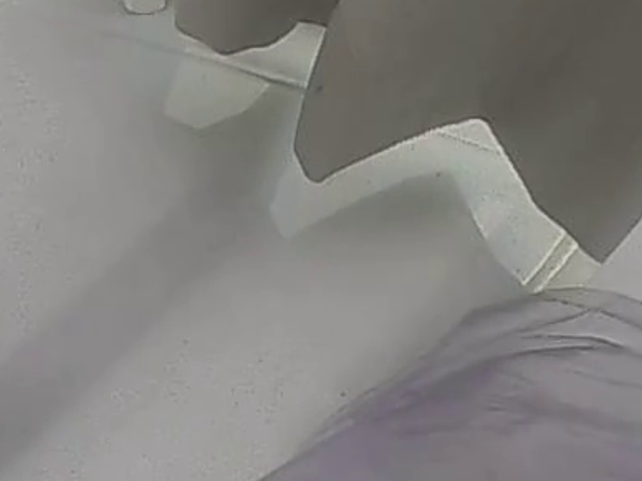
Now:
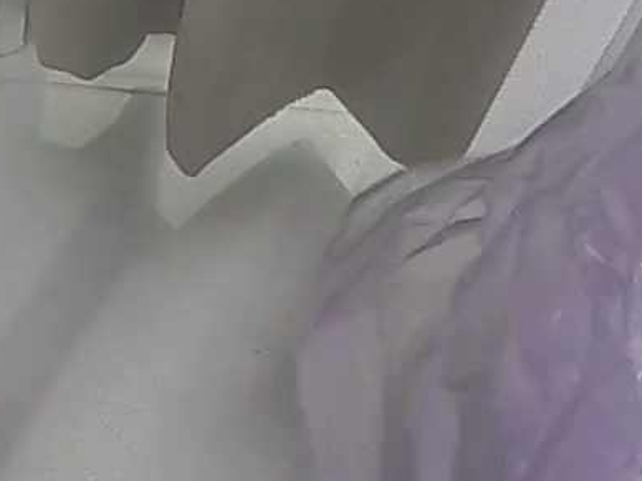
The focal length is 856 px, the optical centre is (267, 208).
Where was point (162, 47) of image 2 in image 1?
[311, 38]
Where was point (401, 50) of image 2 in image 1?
[576, 92]
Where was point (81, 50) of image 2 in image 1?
[223, 22]
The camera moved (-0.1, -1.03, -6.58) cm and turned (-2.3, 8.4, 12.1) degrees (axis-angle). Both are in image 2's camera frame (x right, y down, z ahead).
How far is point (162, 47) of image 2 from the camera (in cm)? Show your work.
Match in image 1: (311, 38)
Lens distortion: small
Corrected for the turn = (311, 38) rotated by (2.3, -8.4, -12.1) degrees = (145, 9)
Parallax in y = 9 - 47 = -38 px
Pixels from centre = 9 - 208 = -199 px
Depth = (focal length * move down - pixels from centre * move ahead) / parallax = (856 * (-1.03) - (-199) * (-6.58)) / (-38) = (-881.68 - 1309.42) / (-38) = -2191.1 / (-38) = 57.7 cm
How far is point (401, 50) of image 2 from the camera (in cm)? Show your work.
Match in image 1: (576, 92)
Lens distortion: too large to triangulate
Estimated depth ~ 54.6 cm
